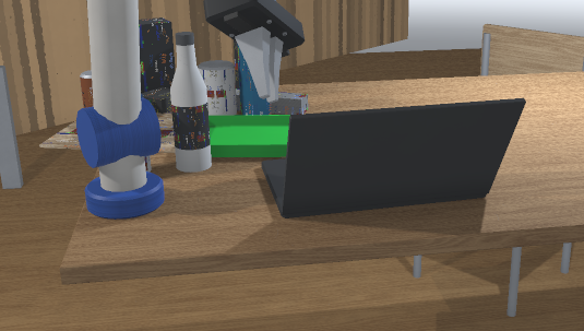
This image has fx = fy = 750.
Q1. What's the z-distance of the tray at (249, 134) from the camera?
1. 0.75m 2. 1.44m
A1. 2

Q2. please estimate depth for the laptop at (391, 156)
1. 2.09m 2. 8.53m 3. 1.03m 4. 4.22m
A2. 3

Q3. So how far away from us is the bottle at (190, 109) in this picture?
1. 0.49m 2. 1.24m 3. 0.78m 4. 0.30m
A3. 2

